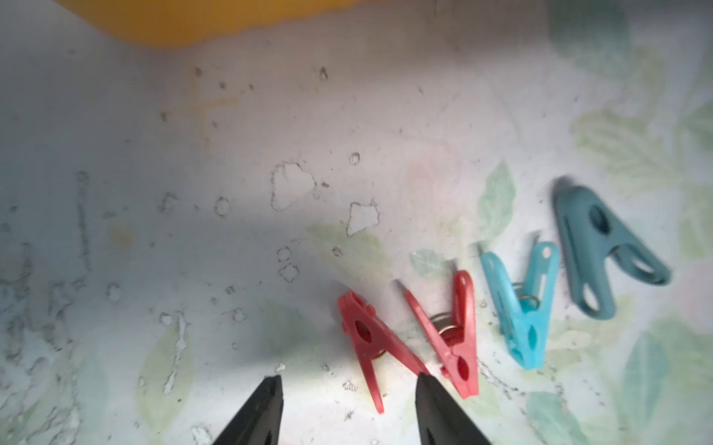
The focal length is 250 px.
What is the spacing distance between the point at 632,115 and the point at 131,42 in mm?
218

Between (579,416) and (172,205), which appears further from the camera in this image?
(579,416)

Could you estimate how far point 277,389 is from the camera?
0.289ft

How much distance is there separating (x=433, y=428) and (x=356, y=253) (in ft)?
0.217

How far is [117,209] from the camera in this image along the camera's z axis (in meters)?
0.109

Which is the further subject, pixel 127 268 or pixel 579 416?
pixel 579 416

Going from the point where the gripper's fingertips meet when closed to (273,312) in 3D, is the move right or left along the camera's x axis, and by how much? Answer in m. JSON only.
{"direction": "left", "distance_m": 0.036}

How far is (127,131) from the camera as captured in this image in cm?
10.5

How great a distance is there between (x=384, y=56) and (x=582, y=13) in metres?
0.088

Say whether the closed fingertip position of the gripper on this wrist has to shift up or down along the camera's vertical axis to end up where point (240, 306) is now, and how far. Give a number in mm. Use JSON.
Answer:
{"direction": "up", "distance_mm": 20}

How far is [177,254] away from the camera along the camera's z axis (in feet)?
0.371

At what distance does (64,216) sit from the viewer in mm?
109

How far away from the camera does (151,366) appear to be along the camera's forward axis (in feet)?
0.391

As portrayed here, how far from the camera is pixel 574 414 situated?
0.440ft

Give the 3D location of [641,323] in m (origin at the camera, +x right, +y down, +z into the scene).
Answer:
(0.152, 0.042, 0.129)

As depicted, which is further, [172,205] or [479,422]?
[479,422]

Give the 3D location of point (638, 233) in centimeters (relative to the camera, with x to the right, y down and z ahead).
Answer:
(14.3, -0.2, 12.3)

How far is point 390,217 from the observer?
0.115 m

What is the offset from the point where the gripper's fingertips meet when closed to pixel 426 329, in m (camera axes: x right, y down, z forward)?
(0.035, -0.011, 0.018)

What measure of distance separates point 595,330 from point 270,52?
199 mm

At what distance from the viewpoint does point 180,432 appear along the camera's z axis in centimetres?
12.4

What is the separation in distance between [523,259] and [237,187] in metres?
0.138

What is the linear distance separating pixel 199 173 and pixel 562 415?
0.707 feet

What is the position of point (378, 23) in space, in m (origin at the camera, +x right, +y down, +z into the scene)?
(0.012, -0.083, 0.104)

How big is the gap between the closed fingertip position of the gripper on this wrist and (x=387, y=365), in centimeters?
3.6
